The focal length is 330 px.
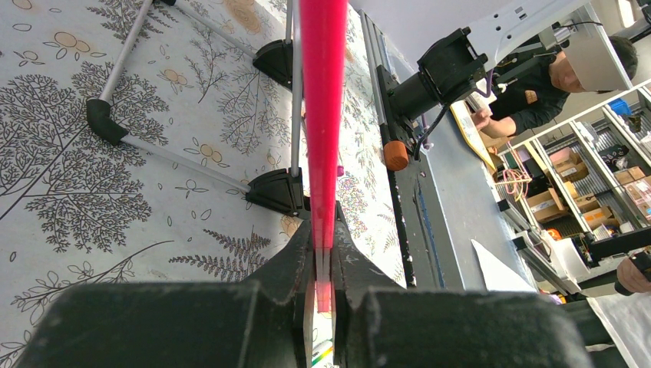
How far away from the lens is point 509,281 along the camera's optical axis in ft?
1.943

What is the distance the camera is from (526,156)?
12.670 feet

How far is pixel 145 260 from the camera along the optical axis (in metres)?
0.162

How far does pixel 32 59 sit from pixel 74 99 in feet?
0.083

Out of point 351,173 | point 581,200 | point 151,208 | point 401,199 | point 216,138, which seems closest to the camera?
point 151,208

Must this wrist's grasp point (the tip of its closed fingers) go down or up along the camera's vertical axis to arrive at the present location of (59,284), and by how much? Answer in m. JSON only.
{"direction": "down", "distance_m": 0.021}

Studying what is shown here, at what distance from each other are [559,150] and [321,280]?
4.544 metres

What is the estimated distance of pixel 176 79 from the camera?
9.14 inches

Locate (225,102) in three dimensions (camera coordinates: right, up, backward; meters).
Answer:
(-0.080, 0.067, -0.259)

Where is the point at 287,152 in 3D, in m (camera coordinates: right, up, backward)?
(-0.035, 0.030, -0.290)

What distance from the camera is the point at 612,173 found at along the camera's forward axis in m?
3.309

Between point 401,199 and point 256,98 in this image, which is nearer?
point 256,98

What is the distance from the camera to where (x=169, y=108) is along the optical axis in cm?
21.6

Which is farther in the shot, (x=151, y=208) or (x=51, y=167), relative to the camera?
(x=151, y=208)

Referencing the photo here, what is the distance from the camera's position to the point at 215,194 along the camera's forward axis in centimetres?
21.2

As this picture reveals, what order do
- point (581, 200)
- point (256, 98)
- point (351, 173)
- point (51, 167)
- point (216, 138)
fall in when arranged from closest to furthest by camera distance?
point (51, 167), point (216, 138), point (256, 98), point (351, 173), point (581, 200)

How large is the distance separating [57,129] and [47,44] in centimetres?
5.5

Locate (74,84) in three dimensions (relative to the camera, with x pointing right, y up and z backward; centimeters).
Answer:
(-13.6, 5.5, -17.6)

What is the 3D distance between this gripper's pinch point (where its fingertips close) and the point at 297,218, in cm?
11.4

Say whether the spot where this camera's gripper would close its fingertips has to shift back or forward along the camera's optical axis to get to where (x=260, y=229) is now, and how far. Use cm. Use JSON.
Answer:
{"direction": "forward", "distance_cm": 7.7}

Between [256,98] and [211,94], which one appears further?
[256,98]

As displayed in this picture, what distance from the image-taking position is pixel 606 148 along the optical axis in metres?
3.492

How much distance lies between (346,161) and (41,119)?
10.29 inches

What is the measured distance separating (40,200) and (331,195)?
0.138 m

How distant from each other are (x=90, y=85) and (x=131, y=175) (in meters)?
0.058

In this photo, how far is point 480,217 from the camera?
2.198ft

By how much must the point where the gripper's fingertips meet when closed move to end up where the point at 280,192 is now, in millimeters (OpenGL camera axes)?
(-31, 16, -86)
